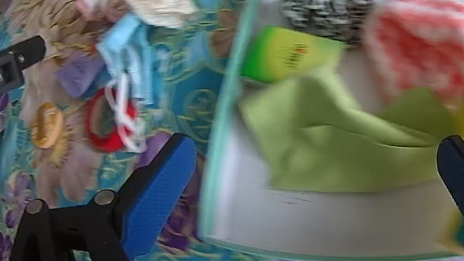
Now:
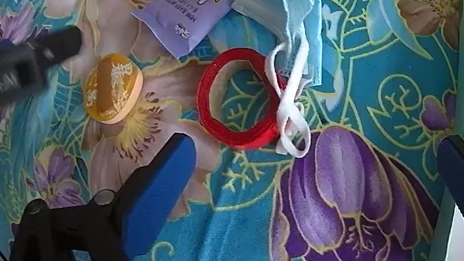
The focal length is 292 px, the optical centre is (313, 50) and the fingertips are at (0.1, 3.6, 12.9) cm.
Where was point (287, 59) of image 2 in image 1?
[116, 89]
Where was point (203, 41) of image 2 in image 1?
[92, 86]
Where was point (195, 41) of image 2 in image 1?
[85, 87]
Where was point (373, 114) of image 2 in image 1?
[180, 119]
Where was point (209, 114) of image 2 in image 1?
[91, 131]
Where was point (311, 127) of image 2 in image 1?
[146, 132]
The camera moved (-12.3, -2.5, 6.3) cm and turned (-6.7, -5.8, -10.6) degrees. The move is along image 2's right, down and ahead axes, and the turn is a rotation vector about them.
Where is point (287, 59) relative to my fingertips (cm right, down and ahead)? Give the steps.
Same point in image 1: (116, 89)
Lens distortion: too large to triangulate
Depth by eye ≈ 14.1 cm
Right of the camera = (x - centre x) * depth / focal length = (287 - 313) * 14.1 / 292 = -1.3 cm
Down from the camera = (y - centre y) * depth / focal length = (59 - 50) * 14.1 / 292 = 0.4 cm
From the fingertips = (right, down, depth) - fingertips = (-1.3, 0.4, 14.1) - (0.1, 3.6, 12.9) = (-1.4, -3.2, 1.2) cm
If I closed now, would that point be between the fingertips? no
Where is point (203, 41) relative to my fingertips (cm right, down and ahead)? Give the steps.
Same point in image 1: (92, 86)
Lens distortion: too large to triangulate
Depth by eye ≈ 19.1 cm
Right of the camera ≈ -7.6 cm
Down from the camera ≈ -0.7 cm
From the fingertips = (right, down, depth) - fingertips = (-7.6, -0.7, 19.1) - (0.1, 3.6, 12.9) = (-7.7, -4.3, 6.2) cm
If I closed now, would that point be between the fingertips? no
